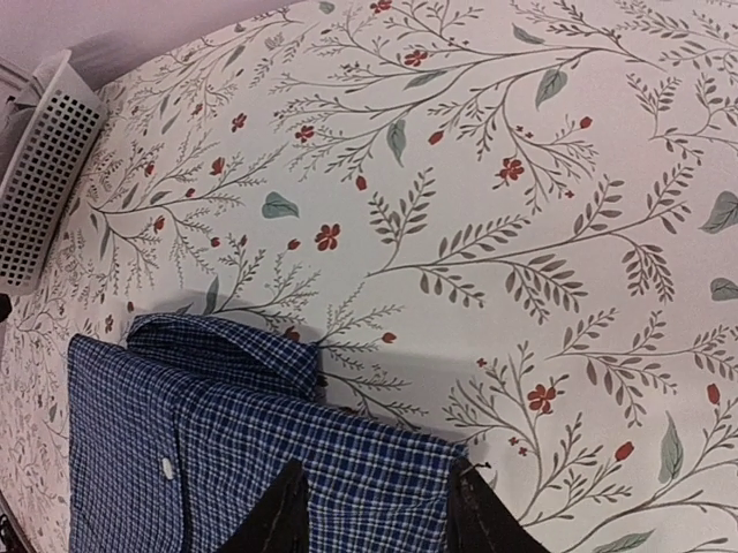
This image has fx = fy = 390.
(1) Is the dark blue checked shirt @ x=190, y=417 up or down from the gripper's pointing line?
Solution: down
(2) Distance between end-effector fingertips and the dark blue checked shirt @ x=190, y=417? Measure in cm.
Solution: about 12.5 cm
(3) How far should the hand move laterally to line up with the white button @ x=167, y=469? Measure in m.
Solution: 0.115 m to the left
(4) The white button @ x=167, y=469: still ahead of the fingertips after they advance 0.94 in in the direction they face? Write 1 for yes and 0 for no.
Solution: 1
